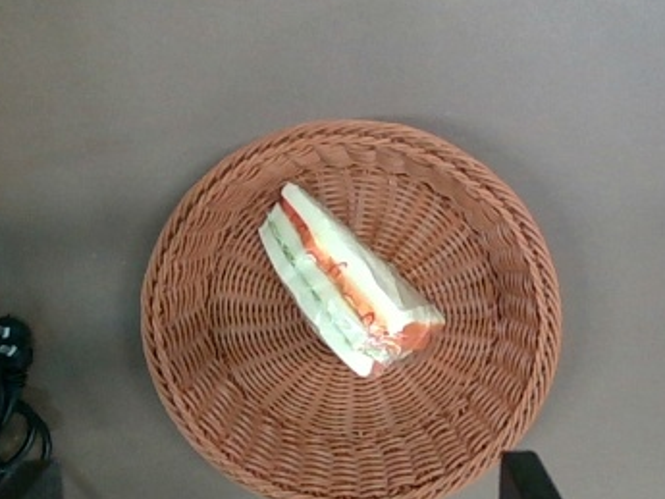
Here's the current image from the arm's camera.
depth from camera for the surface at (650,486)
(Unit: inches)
The depth is 24in.

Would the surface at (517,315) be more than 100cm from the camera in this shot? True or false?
False

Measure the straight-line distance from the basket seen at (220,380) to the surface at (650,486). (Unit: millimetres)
The distance is about 355mm.

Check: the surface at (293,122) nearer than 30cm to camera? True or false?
False

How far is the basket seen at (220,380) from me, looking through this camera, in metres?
Estimated at 0.58m.

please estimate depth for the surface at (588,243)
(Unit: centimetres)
Close to 55cm.

